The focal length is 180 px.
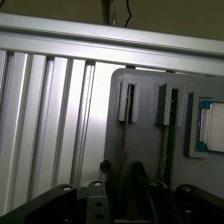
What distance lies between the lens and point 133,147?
17.0cm

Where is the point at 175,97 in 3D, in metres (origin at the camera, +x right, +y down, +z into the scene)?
(0.051, -0.012, 0.151)

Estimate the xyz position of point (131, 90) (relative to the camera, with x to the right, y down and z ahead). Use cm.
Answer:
(1.6, -1.8, 15.2)

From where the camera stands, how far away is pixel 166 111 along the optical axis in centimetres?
15.0

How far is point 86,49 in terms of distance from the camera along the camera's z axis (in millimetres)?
178

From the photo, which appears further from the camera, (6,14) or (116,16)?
(116,16)

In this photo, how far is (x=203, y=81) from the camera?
17.5 cm

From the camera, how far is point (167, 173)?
0.492ft

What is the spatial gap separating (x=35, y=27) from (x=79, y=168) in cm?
14.5

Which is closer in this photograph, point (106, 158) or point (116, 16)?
point (106, 158)

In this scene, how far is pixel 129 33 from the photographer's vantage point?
0.591 feet

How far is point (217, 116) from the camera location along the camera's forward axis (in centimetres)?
16.0

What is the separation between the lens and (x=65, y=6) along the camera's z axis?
1.047 metres

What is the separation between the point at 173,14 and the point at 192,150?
1.123m

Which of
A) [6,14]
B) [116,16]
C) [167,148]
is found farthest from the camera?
[116,16]

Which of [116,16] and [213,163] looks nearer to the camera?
[213,163]

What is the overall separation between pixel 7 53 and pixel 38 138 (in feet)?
0.296

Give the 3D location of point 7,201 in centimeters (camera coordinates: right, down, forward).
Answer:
(-10.0, 8.5, 16.9)

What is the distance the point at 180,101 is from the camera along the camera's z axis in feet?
0.490

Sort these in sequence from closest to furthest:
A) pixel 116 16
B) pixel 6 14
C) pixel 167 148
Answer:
1. pixel 167 148
2. pixel 6 14
3. pixel 116 16

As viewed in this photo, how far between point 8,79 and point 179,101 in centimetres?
16.2

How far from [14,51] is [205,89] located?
0.187 meters

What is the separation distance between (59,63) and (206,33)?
1.143 metres
